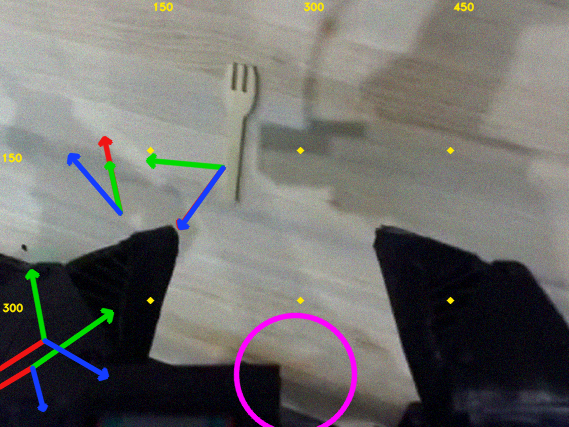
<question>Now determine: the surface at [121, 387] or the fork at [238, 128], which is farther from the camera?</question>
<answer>the fork at [238, 128]</answer>
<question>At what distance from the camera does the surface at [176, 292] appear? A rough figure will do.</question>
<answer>0.43 m</answer>
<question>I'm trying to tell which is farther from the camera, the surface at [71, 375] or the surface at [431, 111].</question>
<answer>the surface at [431, 111]</answer>
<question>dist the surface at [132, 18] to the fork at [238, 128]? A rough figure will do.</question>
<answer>0.12 m</answer>
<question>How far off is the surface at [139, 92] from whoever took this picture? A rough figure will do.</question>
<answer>0.35 m</answer>
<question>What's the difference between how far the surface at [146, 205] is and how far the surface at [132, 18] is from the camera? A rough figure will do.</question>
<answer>0.07 m</answer>
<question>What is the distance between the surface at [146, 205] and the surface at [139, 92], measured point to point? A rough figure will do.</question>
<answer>0.10 m</answer>
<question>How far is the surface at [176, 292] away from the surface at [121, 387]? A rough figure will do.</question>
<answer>0.33 m</answer>
